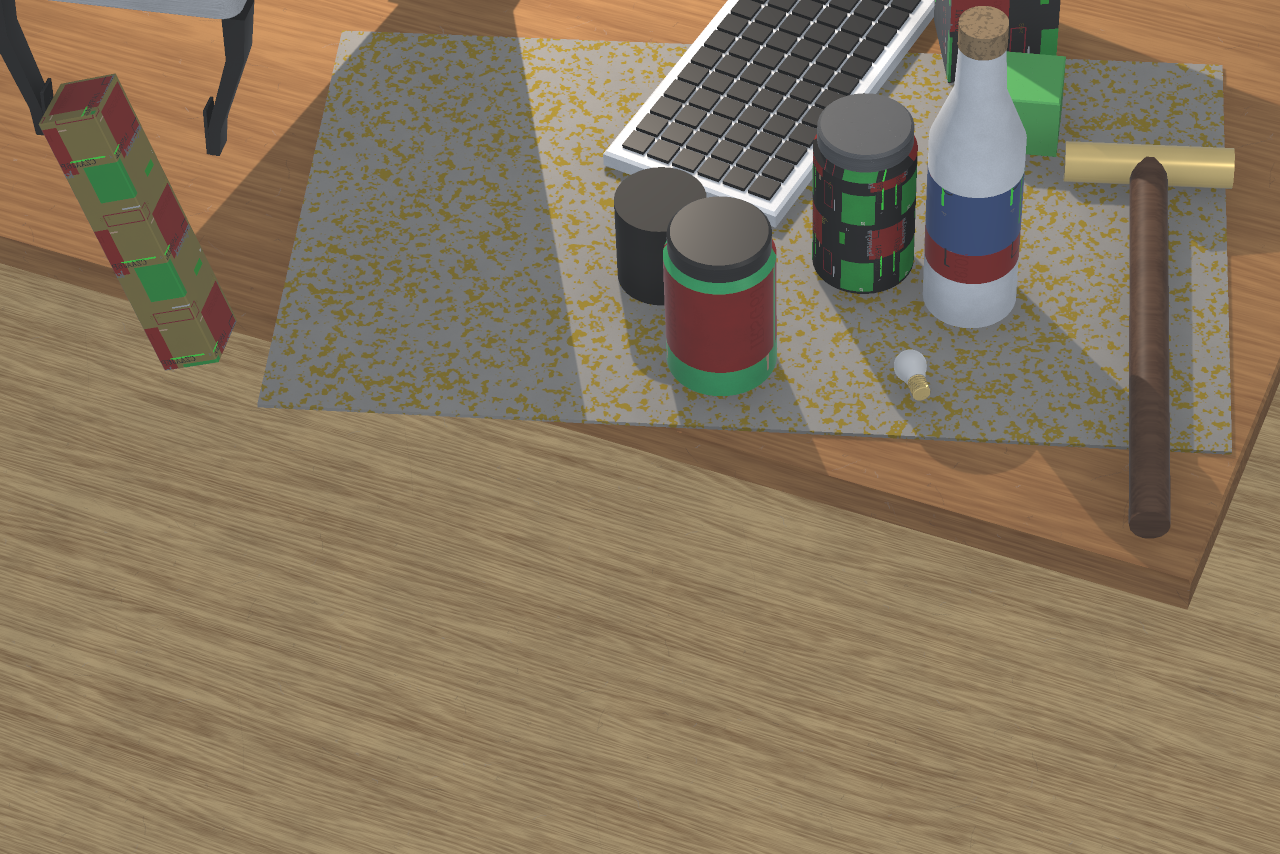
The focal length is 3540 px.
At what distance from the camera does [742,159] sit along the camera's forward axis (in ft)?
7.68

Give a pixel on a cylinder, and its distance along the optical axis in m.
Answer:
(648, 226), 2.232 m

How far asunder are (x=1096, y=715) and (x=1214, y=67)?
66.2cm

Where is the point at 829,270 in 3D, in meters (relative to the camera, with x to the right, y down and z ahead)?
(0.122, -0.100, 2.267)

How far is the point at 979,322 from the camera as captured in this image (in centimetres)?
225.1

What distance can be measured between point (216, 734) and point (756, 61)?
0.81 meters

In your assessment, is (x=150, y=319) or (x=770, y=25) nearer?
(x=150, y=319)

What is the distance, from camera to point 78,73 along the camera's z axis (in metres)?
2.45

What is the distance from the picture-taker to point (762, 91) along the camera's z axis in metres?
2.39

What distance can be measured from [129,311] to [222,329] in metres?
1.07

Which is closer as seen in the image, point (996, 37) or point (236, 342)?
point (996, 37)

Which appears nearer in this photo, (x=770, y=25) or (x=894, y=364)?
(x=894, y=364)

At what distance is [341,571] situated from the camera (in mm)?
2997

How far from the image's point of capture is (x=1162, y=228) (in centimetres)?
227.8

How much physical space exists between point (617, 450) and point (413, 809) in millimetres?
415

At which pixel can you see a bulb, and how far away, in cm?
(913,373), 220.7 cm

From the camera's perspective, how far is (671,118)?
237.4 cm

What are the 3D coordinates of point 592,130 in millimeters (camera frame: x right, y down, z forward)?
(-32, -201, 2391)

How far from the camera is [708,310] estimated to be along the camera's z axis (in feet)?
7.08
